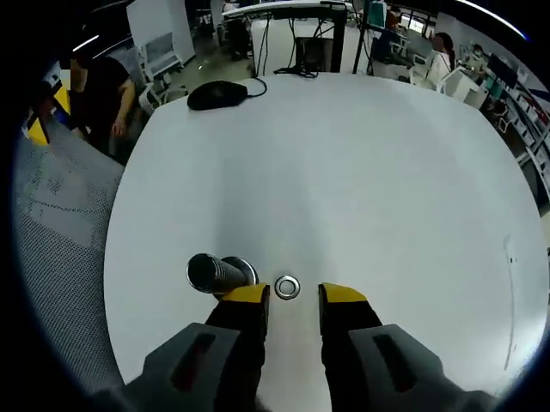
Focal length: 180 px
### Point to the plain white round table, then give the depth in cm.
361,172, 18 centimeters

### What's the distance from my viewpoint to the spot at pixel 178,225? Roughly is fine.
16 centimeters

### How far is the spot at pixel 357,284 located from the small silver metal washer near 288,287? Roughly is fine.
6 centimeters

### Where in the image can you see the black oval mouse?
218,93

